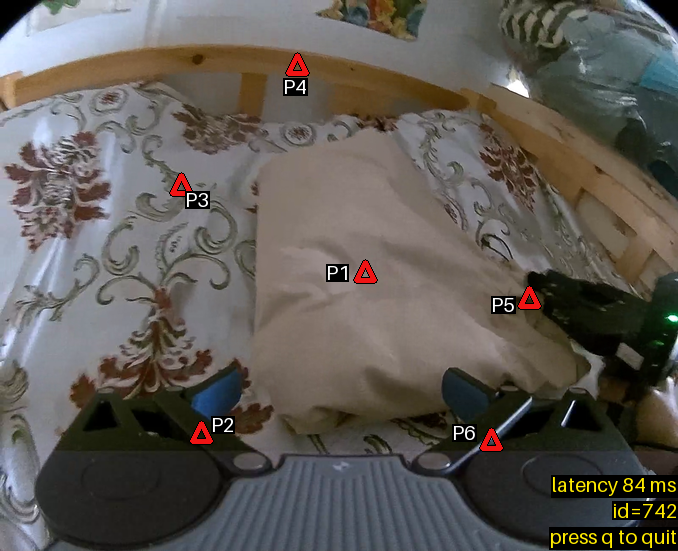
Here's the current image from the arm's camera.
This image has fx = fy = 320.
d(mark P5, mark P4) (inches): 20.5
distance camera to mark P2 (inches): 2.7
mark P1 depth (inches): 8.7
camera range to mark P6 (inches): 2.6
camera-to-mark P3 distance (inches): 13.4
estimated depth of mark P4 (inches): 17.7
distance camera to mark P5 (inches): 10.5
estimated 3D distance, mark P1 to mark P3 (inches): 10.8
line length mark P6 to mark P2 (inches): 2.9
